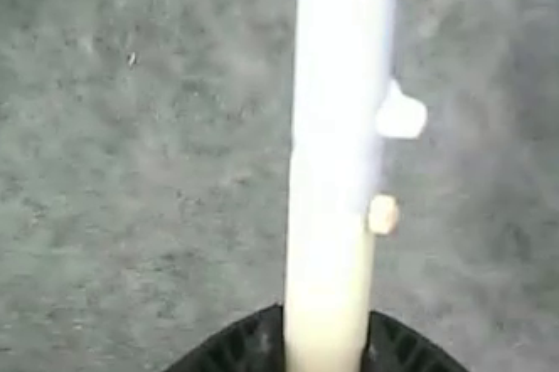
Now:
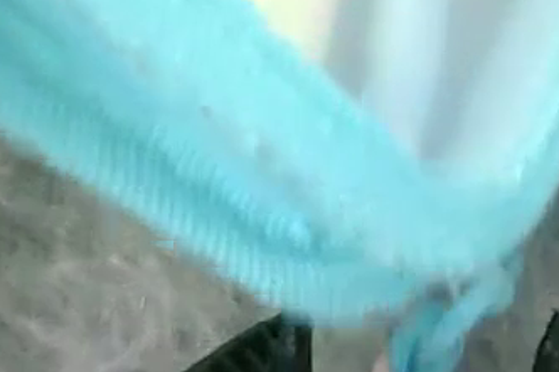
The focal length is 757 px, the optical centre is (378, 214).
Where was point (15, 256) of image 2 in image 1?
out of view
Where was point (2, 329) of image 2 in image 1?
out of view
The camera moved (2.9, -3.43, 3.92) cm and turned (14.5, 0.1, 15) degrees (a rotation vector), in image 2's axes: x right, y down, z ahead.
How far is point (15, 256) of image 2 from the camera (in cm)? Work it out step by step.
Same point in image 1: out of view, so can't triangulate
Estimated depth ~ 15.7 cm
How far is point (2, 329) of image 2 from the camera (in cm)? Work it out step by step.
Same point in image 1: out of view, so can't triangulate
Estimated depth ~ 15.6 cm
